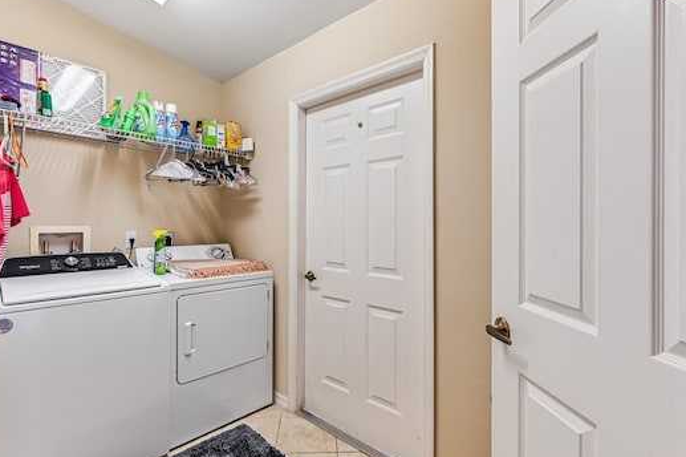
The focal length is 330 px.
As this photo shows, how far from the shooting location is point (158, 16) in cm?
194

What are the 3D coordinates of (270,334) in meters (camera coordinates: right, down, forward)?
(-0.51, 0.73, 2.26)

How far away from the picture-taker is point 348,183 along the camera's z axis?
1.98 m

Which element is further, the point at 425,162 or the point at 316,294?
the point at 316,294

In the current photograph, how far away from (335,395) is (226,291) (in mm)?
935

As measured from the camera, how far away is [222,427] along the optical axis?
2.00m

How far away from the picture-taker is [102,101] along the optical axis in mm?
2015

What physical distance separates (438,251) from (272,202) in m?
1.24

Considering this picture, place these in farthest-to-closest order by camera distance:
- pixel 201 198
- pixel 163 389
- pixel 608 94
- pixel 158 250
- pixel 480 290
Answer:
pixel 201 198 > pixel 158 250 > pixel 163 389 > pixel 480 290 > pixel 608 94

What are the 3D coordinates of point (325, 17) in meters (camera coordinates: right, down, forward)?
(-0.11, -1.24, 1.91)

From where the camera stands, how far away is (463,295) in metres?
1.50

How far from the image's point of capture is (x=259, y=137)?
240 centimetres

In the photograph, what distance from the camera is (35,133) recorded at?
1.80 metres

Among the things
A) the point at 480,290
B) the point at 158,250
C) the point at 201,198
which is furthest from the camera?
the point at 201,198

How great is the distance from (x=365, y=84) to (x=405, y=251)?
954mm

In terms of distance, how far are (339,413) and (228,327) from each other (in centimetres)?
86

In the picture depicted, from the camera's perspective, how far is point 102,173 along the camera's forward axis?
2079 mm

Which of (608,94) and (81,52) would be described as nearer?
(608,94)

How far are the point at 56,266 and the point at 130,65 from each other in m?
1.40

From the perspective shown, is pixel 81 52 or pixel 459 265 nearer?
pixel 459 265

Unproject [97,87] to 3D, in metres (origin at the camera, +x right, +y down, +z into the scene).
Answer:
(-1.56, -0.90, 1.99)

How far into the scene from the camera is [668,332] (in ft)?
1.91

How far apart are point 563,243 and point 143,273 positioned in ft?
6.56
